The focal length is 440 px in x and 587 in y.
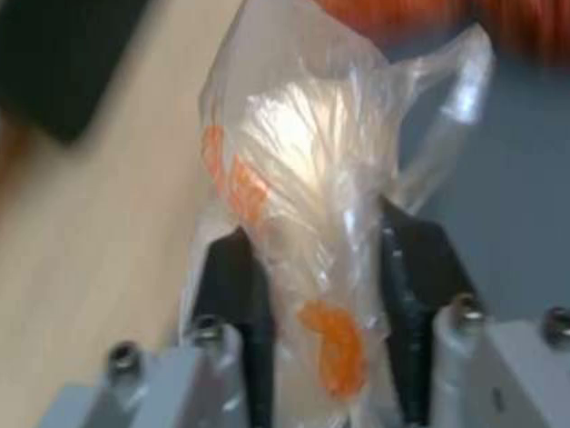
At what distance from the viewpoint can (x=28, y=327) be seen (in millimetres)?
265

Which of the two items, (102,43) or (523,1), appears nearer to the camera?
(523,1)

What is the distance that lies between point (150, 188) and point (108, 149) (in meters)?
0.047

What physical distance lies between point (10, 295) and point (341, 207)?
253 mm

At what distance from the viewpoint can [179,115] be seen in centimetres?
23.7

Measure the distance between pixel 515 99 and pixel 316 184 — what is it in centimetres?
7.9

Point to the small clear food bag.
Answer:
(309, 163)

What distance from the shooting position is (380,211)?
0.123 meters

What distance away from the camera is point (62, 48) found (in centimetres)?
23.4

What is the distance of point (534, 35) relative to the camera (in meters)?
0.152

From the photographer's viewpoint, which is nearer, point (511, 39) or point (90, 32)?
point (511, 39)

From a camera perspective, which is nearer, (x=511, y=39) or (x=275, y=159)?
(x=275, y=159)

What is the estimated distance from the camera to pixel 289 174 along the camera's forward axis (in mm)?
126

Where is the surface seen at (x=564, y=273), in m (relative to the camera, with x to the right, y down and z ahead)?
(0.084, 0.013, 0.132)

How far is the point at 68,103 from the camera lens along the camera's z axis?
254 millimetres

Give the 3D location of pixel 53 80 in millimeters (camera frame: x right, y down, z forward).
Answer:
(-129, -56, 242)

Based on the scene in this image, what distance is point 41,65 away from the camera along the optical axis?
0.769 ft

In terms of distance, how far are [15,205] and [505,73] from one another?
300mm
